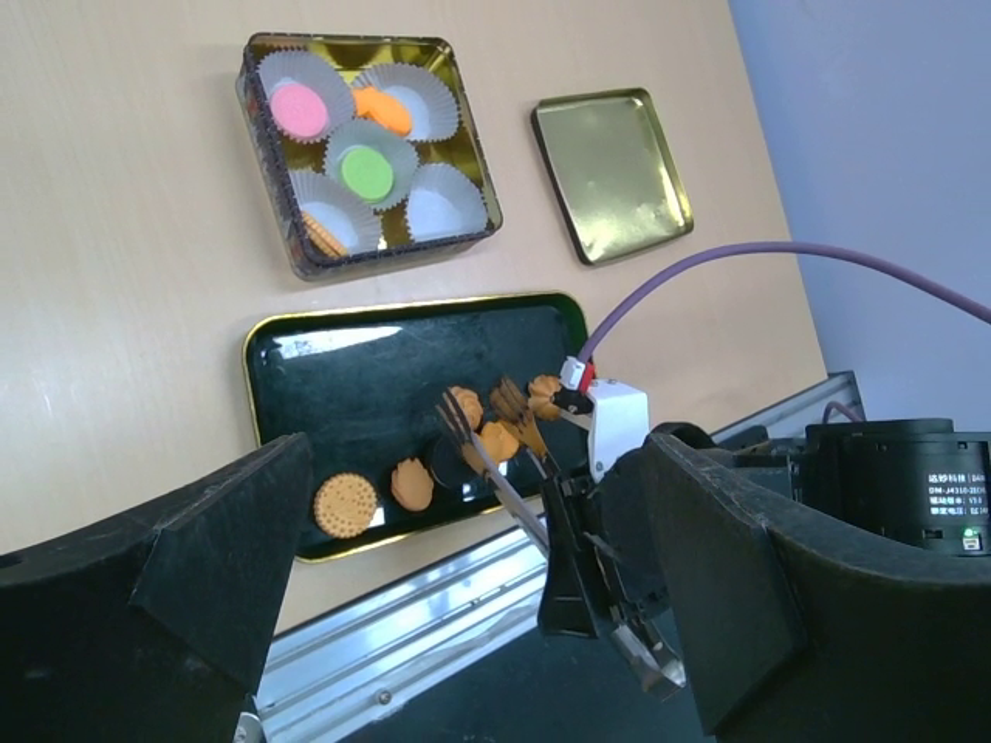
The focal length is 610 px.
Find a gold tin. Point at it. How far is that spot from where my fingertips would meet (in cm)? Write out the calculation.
Where the fingertips would meet: at (476, 446), depth ≈ 14.9 cm
Gold tin: at (604, 146), depth ≈ 65.4 cm
Ahead = object depth - fingertip depth = 65.4 - 14.9 = 50.5 cm
Right of the fingertips ≈ 11.9 cm
Down from the fingertips ≈ -27.0 cm
Total distance = √(ahead² + right² + down²) = √(50.5² + 11.9² + (-27.0)²) = 58.5 cm
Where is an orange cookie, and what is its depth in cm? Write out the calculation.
Location: (411, 479)
Edges: (412, 458), (412, 511)
Size in pixels = 511 - 458 = 53 px
Physical size ≈ 4.1 cm
Distance = focal length × physical size / size in pixels = 610 × 4.1 / 53 = 47.2 cm
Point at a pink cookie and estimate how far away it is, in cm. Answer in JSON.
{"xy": [298, 107], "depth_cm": 46.9}
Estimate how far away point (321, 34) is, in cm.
45.3
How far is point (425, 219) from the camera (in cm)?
50.9
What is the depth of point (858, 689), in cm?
6.4
